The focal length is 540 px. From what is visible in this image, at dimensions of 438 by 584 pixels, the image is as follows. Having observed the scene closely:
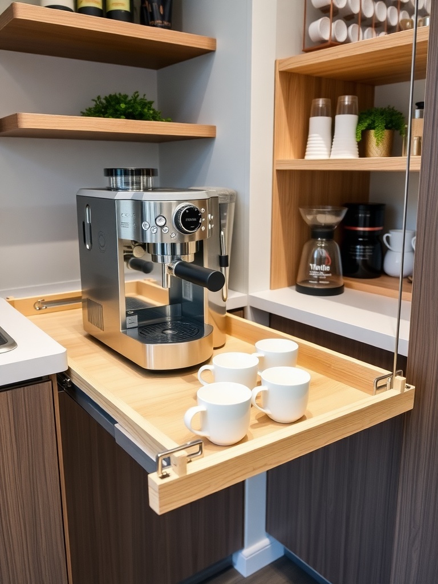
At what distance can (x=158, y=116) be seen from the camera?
5.07 ft

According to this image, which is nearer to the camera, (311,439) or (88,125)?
(311,439)

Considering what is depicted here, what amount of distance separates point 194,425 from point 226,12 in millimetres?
1130

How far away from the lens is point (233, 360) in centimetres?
104

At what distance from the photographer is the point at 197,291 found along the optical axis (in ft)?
4.18

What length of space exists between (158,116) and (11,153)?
1.44ft

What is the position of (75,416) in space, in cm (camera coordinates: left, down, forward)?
(34, 29, 128)

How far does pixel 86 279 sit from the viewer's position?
1.32m

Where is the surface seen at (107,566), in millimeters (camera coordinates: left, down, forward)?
(299, 734, 1450)

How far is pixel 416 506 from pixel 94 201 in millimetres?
961

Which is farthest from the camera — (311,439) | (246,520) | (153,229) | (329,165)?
(246,520)

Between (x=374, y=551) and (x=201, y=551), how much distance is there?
0.54m

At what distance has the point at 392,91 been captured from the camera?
1652 mm

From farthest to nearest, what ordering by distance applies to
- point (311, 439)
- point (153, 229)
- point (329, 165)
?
point (329, 165), point (153, 229), point (311, 439)

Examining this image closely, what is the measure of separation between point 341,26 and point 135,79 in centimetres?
68

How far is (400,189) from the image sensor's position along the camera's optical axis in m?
1.68

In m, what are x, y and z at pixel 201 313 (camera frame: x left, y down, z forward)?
(0.04, 0.05, 1.27)

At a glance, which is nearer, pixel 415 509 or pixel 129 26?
pixel 415 509

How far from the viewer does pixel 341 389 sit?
3.59 feet

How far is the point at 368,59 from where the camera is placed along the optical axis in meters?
1.33

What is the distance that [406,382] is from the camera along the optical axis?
42.6 inches

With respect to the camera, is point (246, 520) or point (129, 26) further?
point (246, 520)

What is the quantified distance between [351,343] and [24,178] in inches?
41.1
